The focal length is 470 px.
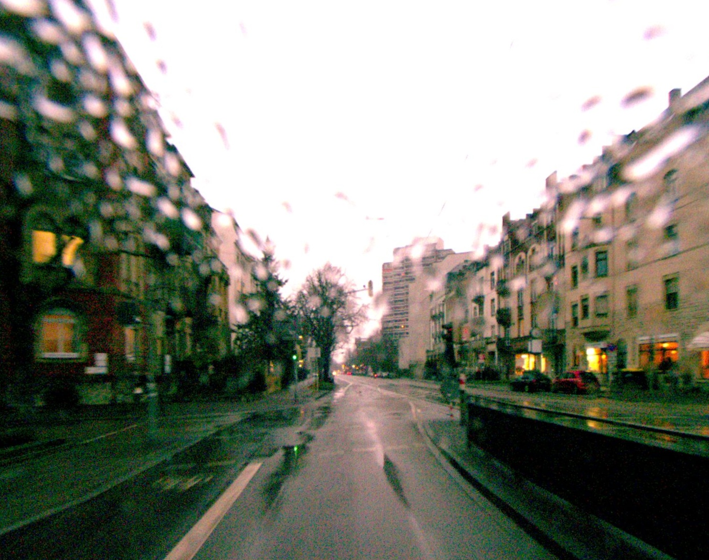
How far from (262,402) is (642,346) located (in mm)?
27024

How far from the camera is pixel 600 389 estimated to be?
30.3 m

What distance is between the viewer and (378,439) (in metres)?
10.8

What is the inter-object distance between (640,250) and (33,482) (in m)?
38.1

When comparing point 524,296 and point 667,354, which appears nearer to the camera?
point 667,354

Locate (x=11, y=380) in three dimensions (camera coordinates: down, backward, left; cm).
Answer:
(411, -1846, 1416)

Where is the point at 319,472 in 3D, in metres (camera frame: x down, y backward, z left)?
(3.26, -7.48, 0.60)

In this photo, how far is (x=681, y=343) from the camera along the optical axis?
29.9m

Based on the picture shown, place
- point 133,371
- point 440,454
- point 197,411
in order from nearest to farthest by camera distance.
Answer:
1. point 440,454
2. point 197,411
3. point 133,371

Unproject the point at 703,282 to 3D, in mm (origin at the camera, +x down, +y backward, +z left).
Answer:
(384, -28965, -20457)

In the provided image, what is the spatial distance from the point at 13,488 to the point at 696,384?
30.5m

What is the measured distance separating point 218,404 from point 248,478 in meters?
15.4

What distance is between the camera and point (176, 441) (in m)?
11.3

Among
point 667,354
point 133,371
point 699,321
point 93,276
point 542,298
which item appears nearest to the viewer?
point 93,276

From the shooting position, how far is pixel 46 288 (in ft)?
65.1

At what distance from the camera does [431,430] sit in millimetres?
11917

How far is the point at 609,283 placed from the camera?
3773 cm

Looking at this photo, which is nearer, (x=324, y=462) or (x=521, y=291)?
(x=324, y=462)

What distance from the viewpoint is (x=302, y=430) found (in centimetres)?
1287

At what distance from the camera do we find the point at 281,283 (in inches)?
1583

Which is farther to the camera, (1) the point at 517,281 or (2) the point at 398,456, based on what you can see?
(1) the point at 517,281

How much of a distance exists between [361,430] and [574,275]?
36931 mm

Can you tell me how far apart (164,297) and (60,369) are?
31.3 ft
